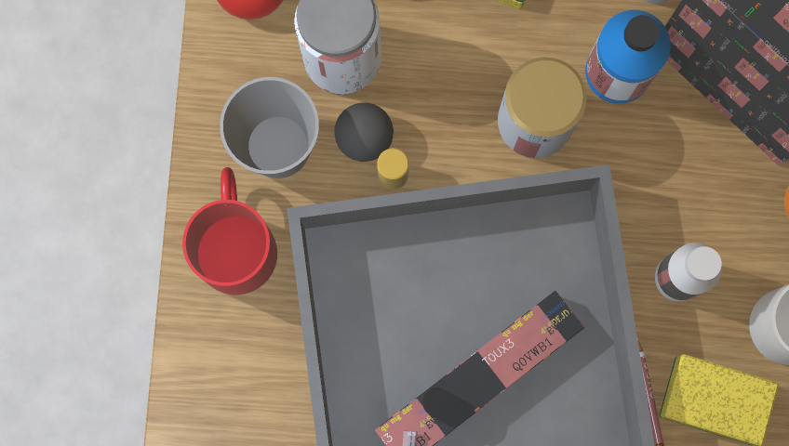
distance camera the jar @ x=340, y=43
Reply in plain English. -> About 128 centimetres from the camera.
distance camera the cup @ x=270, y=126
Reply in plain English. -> About 142 centimetres from the camera.
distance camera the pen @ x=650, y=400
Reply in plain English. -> About 138 centimetres from the camera.
